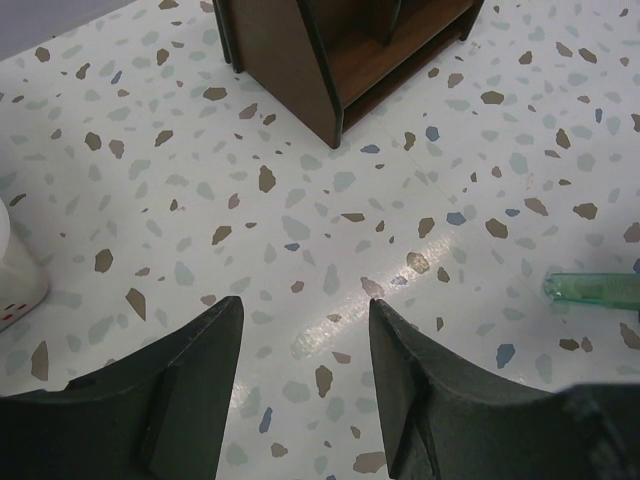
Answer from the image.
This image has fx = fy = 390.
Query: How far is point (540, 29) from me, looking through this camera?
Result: 38cm from the camera.
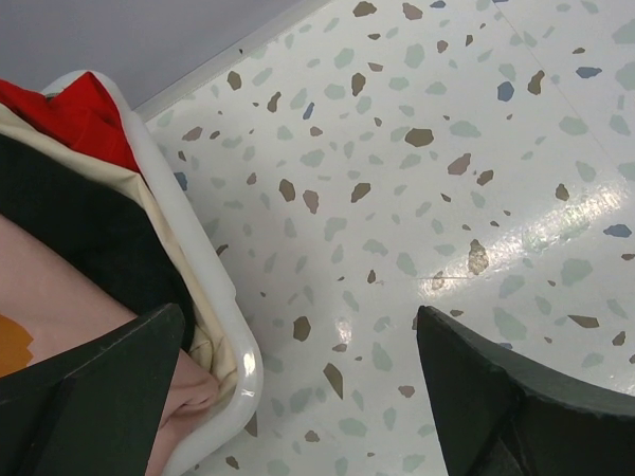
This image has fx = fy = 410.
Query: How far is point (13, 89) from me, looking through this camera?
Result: 24cm from the camera.
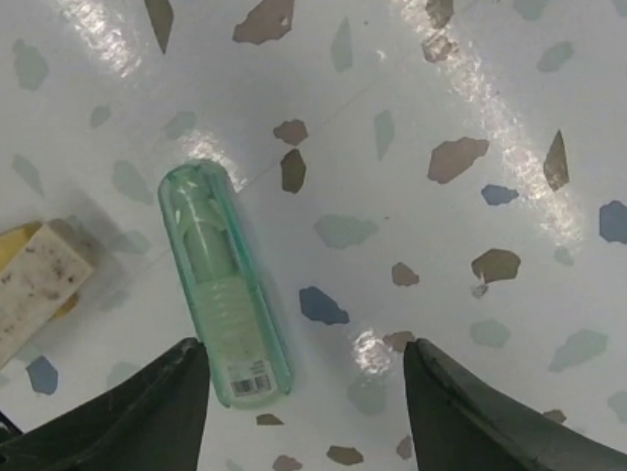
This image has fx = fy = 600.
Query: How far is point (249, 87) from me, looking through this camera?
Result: 19cm from the camera.
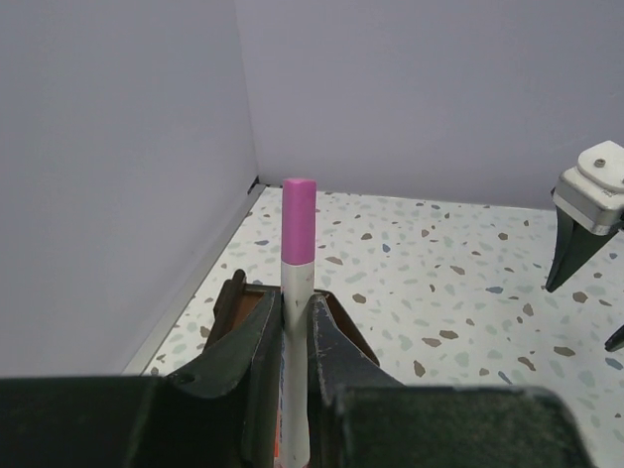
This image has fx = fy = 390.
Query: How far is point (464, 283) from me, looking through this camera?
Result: 50cm from the camera.
